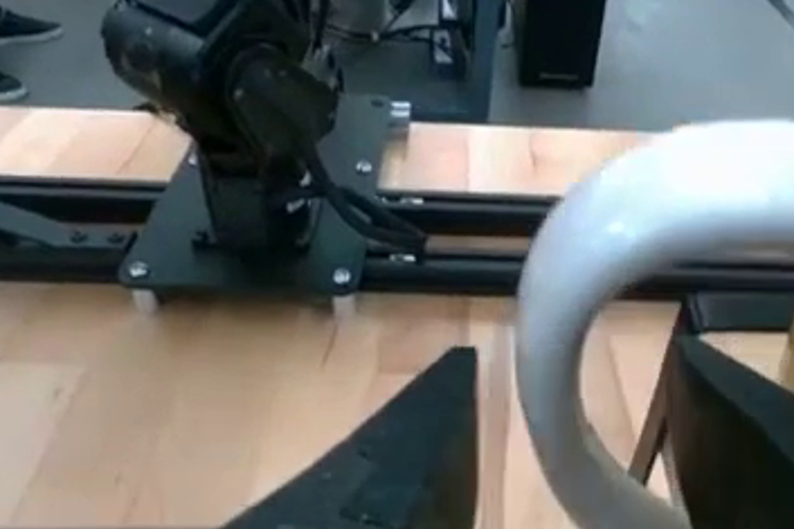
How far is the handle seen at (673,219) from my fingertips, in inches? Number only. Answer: 1.8
